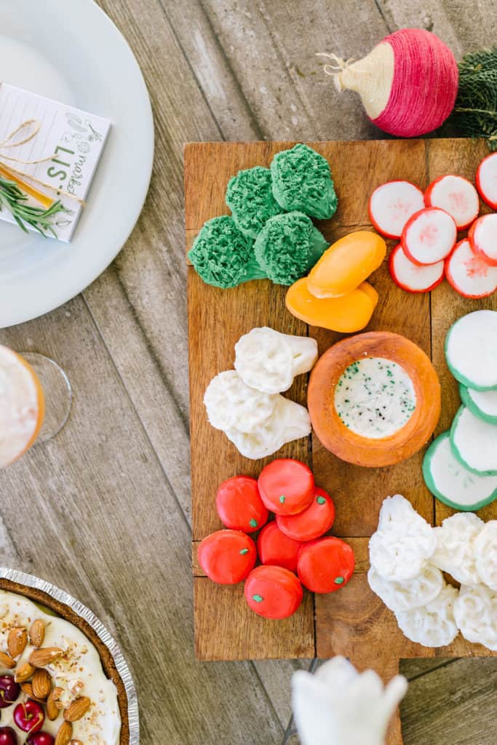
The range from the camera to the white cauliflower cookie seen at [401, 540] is 77.6 cm.
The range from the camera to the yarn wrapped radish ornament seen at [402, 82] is 75.9 cm.
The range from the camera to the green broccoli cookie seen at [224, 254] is 76.9 cm.
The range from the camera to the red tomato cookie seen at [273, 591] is 78.5 cm.
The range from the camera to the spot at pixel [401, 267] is 78.8 cm.
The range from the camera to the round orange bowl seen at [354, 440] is 75.7 cm.
